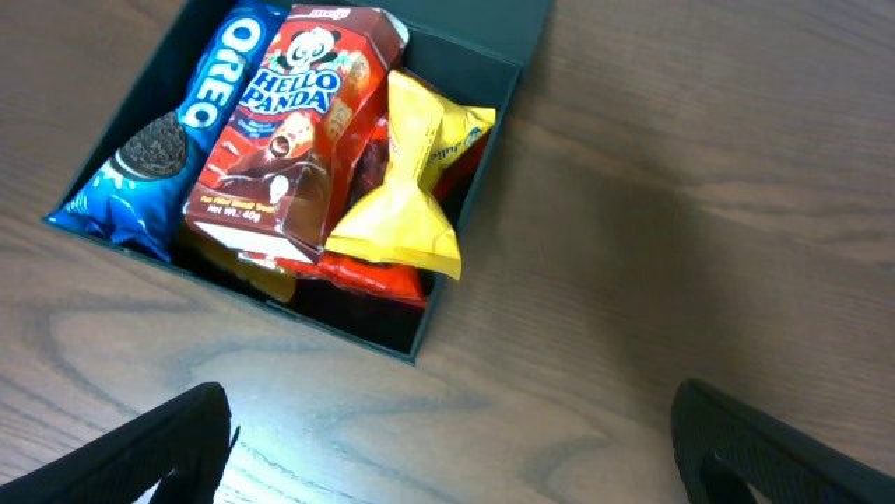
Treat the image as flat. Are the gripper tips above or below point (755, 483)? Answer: Above
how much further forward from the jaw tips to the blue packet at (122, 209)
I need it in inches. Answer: 5.1in
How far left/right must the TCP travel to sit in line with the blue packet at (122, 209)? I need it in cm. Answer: Left 15.3cm
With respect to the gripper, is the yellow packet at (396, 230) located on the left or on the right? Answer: Left
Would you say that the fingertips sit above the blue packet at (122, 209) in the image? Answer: No
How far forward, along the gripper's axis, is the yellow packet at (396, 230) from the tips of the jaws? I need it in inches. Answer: 4.9in
